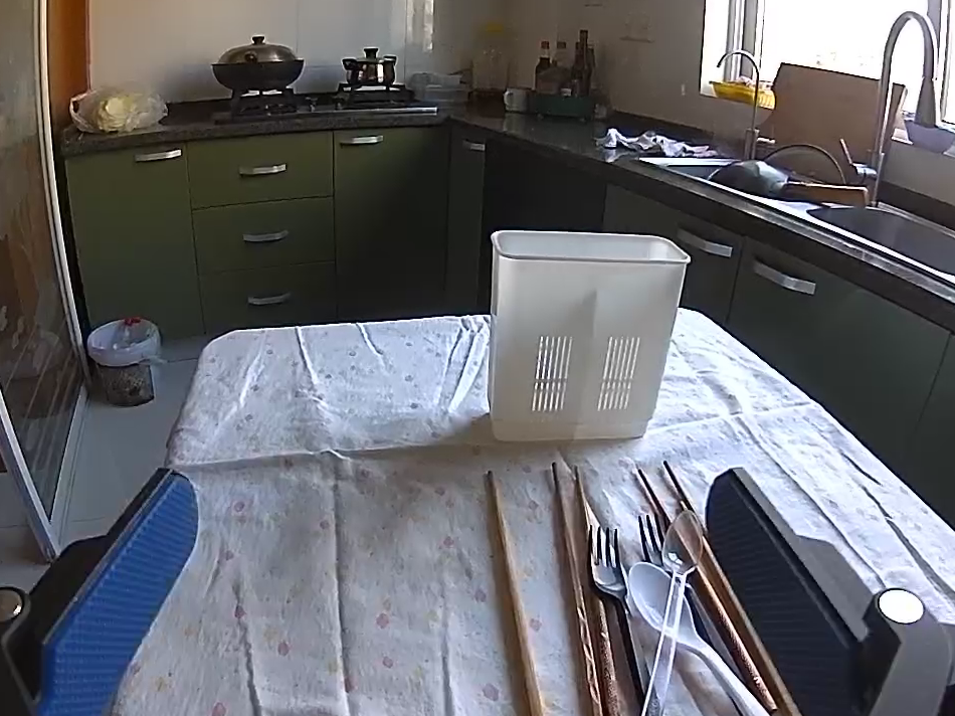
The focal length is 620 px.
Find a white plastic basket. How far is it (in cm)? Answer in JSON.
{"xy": [586, 306], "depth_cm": 44.5}
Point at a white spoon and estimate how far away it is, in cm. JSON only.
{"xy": [647, 583], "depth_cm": 33.8}
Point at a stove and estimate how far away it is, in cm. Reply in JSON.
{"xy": [251, 107], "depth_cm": 201.5}
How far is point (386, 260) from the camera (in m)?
2.177
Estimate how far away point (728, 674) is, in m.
0.271
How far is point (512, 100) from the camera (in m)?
2.206
